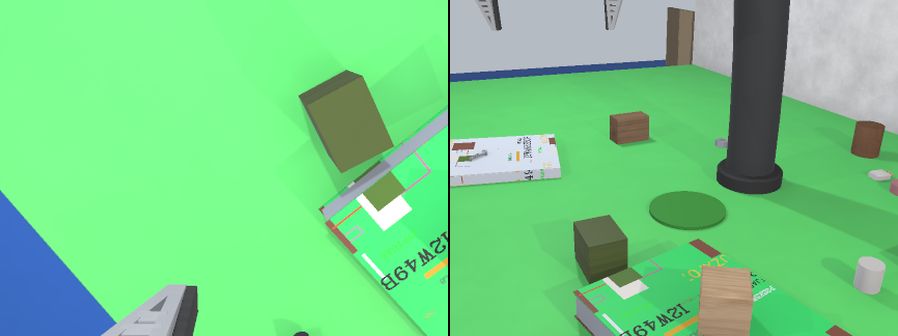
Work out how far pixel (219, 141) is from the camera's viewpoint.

300 mm.

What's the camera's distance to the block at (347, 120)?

251 mm.

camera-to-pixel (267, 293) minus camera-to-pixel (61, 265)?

-854 mm.

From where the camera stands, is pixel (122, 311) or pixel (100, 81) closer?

Pixel (100, 81).

